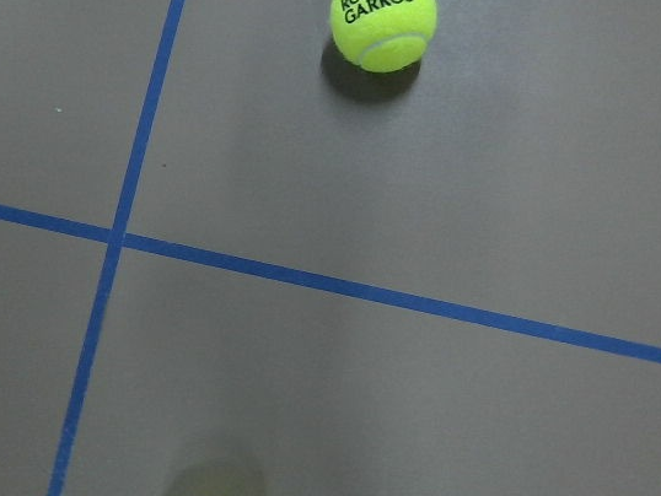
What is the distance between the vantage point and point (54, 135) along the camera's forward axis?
1.327ft

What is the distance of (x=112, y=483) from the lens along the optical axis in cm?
38.8

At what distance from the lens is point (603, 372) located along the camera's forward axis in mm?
383

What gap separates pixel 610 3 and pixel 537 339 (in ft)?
0.798

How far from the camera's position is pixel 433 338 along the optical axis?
387 mm

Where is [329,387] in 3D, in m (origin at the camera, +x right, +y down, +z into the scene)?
(0.000, 0.094, 0.387)

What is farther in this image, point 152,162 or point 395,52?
point 152,162

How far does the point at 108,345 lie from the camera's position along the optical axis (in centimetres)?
39.4

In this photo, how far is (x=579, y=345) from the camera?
0.384 m

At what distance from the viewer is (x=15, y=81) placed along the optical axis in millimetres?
408

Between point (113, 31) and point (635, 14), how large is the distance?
0.375 m

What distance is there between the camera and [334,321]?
0.390m

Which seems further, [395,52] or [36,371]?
[36,371]

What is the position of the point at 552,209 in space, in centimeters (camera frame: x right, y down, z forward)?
(15.2, -2.7, 39.0)

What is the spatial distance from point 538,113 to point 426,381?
20.1 centimetres

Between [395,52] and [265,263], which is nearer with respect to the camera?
[395,52]

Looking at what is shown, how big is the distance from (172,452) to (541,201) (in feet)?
0.997

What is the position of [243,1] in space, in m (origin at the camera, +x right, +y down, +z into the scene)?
(-0.063, -0.180, 0.407)

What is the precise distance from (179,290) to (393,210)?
15.9 centimetres

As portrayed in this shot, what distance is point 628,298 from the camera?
0.385m

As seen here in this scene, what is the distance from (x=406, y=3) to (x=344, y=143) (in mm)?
101
